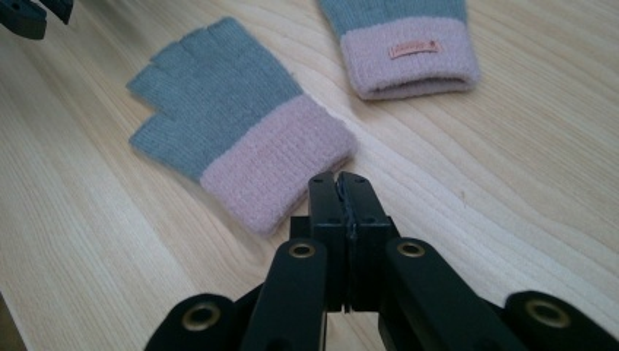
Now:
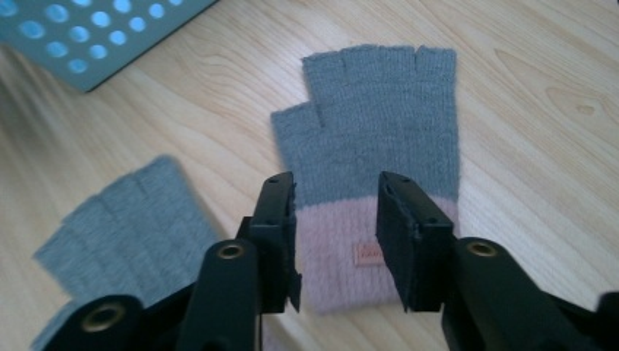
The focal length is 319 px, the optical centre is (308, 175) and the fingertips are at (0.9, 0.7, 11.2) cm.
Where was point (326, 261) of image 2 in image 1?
[368, 55]
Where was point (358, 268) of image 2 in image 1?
[393, 59]
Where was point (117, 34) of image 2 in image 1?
out of view
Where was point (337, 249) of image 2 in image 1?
[376, 50]
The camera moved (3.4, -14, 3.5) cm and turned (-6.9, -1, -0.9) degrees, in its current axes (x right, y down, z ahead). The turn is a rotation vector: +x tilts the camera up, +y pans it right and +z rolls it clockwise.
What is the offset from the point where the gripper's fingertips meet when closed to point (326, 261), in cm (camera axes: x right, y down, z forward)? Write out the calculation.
Same point in image 1: (368, 55)
Lens distortion: small
Corrected for the turn = (368, 55) rotated by (6.9, 1, 0.9) degrees = (380, 9)
Parallax in y = 9 - 261 = -252 px
Pixels from centre = 9 - 175 = -166 px
Depth = (focal length * move down - pixels from centre * move ahead) / parallax = (319 * (-14) - (-166) * 3.5) / (-252) = (-4466 - (-581)) / (-252) = -3885 / (-252) = 15.4 cm
Right of the camera = (x - centre x) * depth / focal length = (326 - 308) * 15.4 / 319 = 0.9 cm
Down from the camera = (y - centre y) * depth / focal length = (261 - 175) * 15.4 / 319 = 4.2 cm
From the fingertips = (right, down, depth) - fingertips = (0.9, 4.2, 15.4) - (0.9, 0.7, 11.2) = (0.0, 3.5, 4.2) cm
Would the fingertips close on that exact spot? no
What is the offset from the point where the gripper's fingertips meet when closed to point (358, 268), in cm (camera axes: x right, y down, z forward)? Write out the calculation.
Same point in image 1: (393, 59)
Lens distortion: small
Corrected for the turn = (393, 59) rotated by (6.9, 1, 0.9) degrees = (406, 14)
Parallax in y = 14 - 268 = -254 px
Pixels from centre = 14 - 175 = -161 px
Depth = (focal length * move down - pixels from centre * move ahead) / parallax = (319 * (-14) - (-161) * 3.5) / (-254) = (-4466 - (-563.5)) / (-254) = -3902.5 / (-254) = 15.4 cm
Right of the camera = (x - centre x) * depth / focal length = (358 - 308) * 15.4 / 319 = 2.4 cm
Down from the camera = (y - centre y) * depth / focal length = (268 - 175) * 15.4 / 319 = 4.5 cm
From the fingertips = (right, down, depth) - fingertips = (2.4, 4.5, 15.4) - (0.9, 0.7, 11.2) = (1.5, 3.8, 4.2) cm
Would the fingertips close on that exact spot? no
